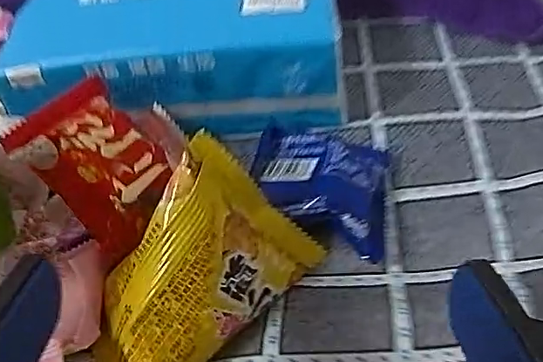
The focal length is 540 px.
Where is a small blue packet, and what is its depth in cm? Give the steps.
Pixel: (323, 179)
Edges: (250, 163), (385, 209)
Size in pixels = √((385 - 250)² + (209 - 163)²) = 143 px
Real size ≈ 5.7 cm
Depth = focal length · real size / size in pixels = 540 · 5.7 / 143 = 21.5 cm
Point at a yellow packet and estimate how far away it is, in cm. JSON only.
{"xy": [196, 273], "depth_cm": 15.3}
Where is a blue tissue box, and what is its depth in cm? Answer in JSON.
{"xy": [184, 39], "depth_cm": 21.1}
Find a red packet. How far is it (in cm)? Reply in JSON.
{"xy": [96, 169], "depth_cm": 18.4}
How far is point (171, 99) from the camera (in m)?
0.227
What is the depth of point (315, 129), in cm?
23.9
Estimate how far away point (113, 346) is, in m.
0.158
